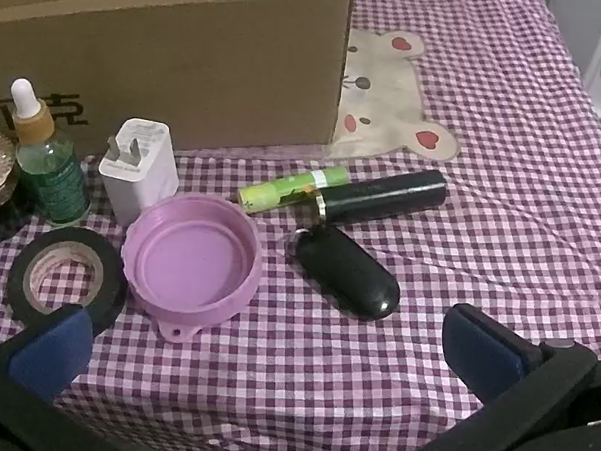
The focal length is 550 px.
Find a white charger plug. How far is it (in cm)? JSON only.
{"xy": [140, 170], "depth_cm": 27.2}
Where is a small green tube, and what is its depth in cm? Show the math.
Location: (292, 187)
Edge pixels: (238, 203), (348, 171)
Size in the image = sqrt((348 - 238)**2 + (203 - 171)**2) = 115 px
Actual size ~ 6.6 cm
Distance = focal length * actual size / size in the image = 550 * 6.6 / 115 = 31.6 cm
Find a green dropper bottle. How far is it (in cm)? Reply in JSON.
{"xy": [49, 161], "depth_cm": 26.8}
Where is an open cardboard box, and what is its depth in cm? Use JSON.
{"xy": [127, 59], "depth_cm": 28.3}
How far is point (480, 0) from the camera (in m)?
0.470
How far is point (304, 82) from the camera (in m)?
0.305
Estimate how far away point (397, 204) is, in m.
0.299
